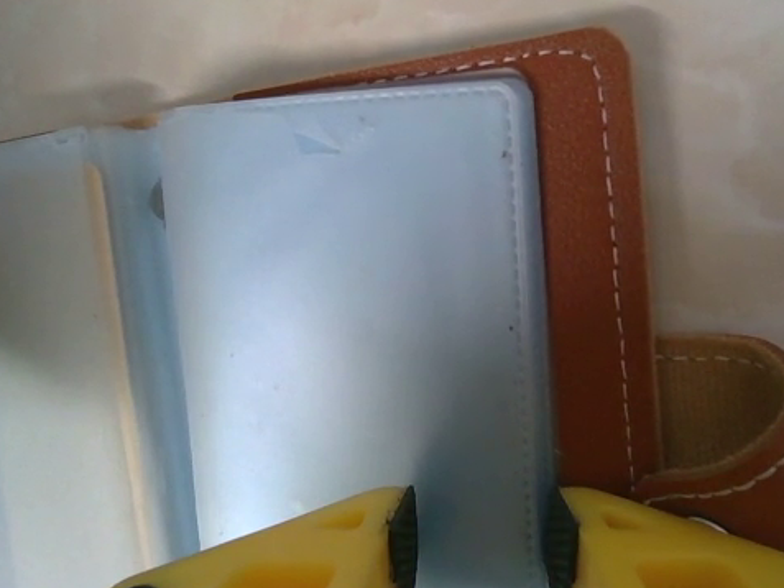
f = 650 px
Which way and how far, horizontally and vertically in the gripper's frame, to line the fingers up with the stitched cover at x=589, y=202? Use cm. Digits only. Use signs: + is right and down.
1.3, -4.5
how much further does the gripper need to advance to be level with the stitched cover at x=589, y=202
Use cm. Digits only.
0.9
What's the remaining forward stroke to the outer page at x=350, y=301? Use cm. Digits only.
1.1
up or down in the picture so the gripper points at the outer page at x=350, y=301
up
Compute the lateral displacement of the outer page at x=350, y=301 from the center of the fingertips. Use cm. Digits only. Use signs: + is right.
-1.9
